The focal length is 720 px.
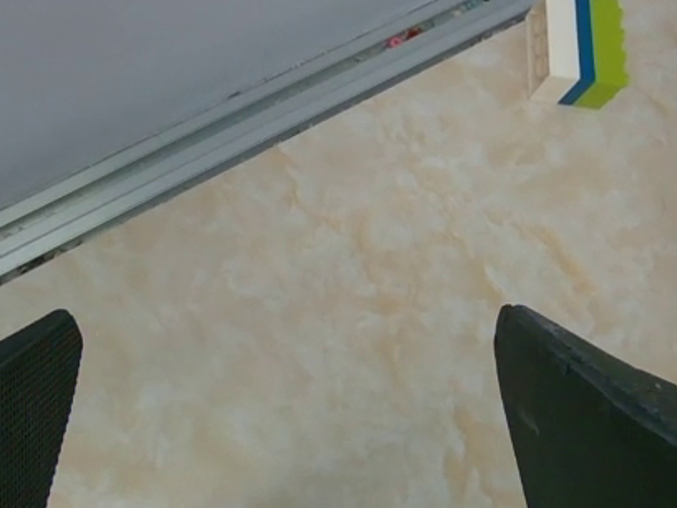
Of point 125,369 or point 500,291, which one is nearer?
point 125,369

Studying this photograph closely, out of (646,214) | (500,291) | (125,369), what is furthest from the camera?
(646,214)

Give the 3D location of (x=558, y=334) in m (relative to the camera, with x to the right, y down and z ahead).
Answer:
(0.037, 0.014, 0.125)

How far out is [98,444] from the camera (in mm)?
363

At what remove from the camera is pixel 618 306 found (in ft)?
1.424

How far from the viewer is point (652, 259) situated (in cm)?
44.7

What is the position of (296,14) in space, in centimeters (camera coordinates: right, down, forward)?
(-2.6, -14.6, 43.1)

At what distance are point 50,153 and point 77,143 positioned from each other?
0.017m

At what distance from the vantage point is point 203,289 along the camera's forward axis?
395mm

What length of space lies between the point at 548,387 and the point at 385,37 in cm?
42.8

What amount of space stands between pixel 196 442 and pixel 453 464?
0.137 meters

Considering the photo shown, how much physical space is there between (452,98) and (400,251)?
109 mm

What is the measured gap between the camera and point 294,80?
1.609ft

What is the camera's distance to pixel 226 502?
0.366 metres

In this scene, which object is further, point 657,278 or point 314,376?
point 657,278

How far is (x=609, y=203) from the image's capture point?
17.85 inches

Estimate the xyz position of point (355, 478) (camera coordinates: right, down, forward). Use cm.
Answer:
(0.8, 11.7, 38.0)

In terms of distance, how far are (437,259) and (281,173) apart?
0.104 m

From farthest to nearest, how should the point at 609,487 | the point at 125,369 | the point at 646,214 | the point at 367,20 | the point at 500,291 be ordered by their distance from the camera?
1. the point at 367,20
2. the point at 646,214
3. the point at 500,291
4. the point at 125,369
5. the point at 609,487

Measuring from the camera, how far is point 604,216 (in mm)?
450

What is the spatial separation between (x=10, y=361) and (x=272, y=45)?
37.3 centimetres

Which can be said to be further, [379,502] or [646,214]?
[646,214]

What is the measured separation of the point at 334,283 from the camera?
0.409 meters
